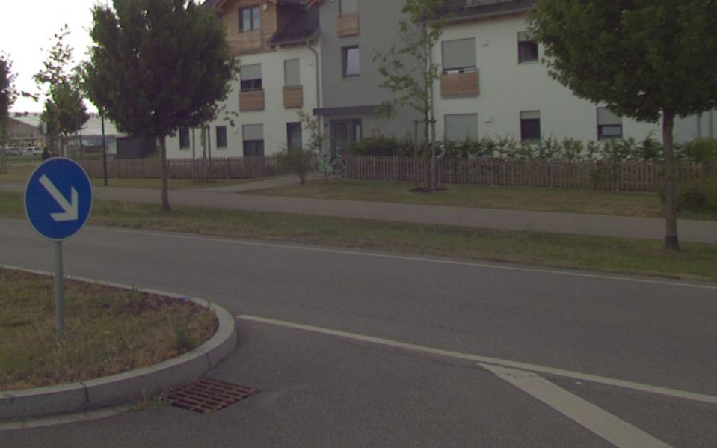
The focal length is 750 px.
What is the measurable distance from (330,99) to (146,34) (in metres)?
16.3

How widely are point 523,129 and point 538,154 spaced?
106cm

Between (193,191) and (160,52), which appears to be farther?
(193,191)

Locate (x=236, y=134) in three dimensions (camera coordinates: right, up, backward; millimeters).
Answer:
(-6057, 4267, -36642)

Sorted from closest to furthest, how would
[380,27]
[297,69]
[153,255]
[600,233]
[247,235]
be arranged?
1. [153,255]
2. [247,235]
3. [600,233]
4. [380,27]
5. [297,69]

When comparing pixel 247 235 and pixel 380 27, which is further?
pixel 380 27

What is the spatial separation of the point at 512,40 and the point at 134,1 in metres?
15.5

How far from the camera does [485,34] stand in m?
29.3

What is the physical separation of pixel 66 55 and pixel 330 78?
1241 centimetres

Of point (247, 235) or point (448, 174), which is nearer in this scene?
point (247, 235)

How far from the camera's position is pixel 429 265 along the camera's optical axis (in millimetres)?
9455

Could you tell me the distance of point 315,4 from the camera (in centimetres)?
3311

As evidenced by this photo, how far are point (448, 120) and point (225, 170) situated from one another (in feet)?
31.4

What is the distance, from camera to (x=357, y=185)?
2648cm

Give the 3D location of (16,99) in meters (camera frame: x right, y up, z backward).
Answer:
(-13.11, 4.57, -26.74)

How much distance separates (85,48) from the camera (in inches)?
743

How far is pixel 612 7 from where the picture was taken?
12038mm

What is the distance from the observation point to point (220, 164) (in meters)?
32.1

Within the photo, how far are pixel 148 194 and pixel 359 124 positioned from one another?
1326cm

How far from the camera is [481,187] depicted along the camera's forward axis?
25.0 metres

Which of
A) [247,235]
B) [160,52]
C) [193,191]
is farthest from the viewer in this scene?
[193,191]

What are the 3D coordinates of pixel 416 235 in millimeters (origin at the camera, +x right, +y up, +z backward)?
(996, -188, -14110)

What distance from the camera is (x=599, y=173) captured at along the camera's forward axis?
23.9 metres
